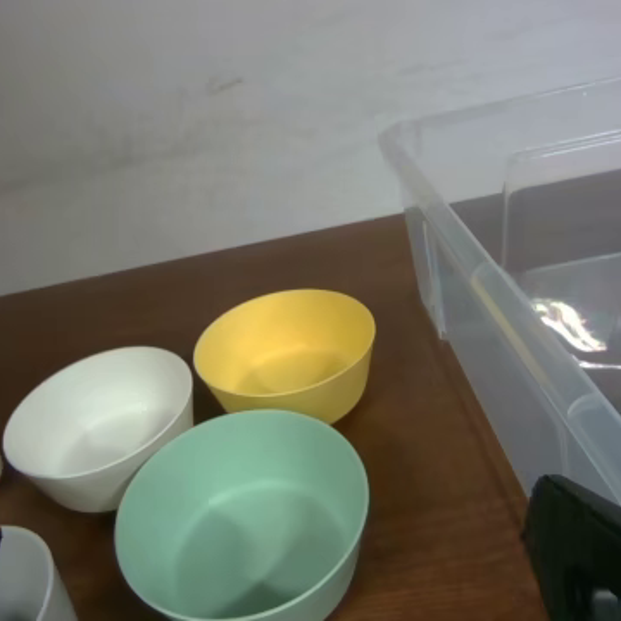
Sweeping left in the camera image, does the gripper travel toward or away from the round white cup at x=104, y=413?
toward
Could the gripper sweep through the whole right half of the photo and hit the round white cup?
no
